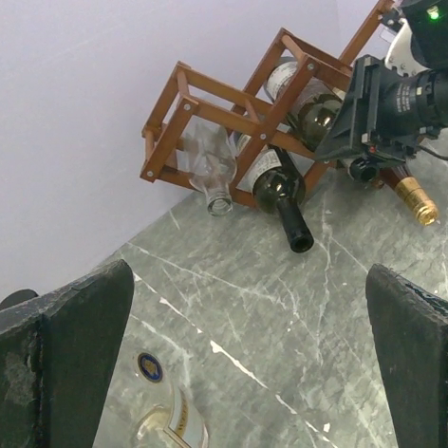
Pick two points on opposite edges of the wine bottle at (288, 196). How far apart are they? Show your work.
Real size ~ 6.8 cm
Endpoints: (265, 212), (305, 186)
Apparent size = sqrt((305 - 265)**2 + (212 - 186)**2) = 48 px
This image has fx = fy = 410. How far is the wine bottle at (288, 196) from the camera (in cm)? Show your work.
Distance from the camera = focal length * real size / apparent size = 410 * 6.8 / 48 = 58.1 cm
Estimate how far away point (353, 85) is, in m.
0.43
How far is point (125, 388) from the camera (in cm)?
31.1
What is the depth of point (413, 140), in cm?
42.9
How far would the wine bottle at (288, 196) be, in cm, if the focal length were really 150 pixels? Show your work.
Distance from the camera = focal length * real size / apparent size = 150 * 6.8 / 48 = 21.2 cm
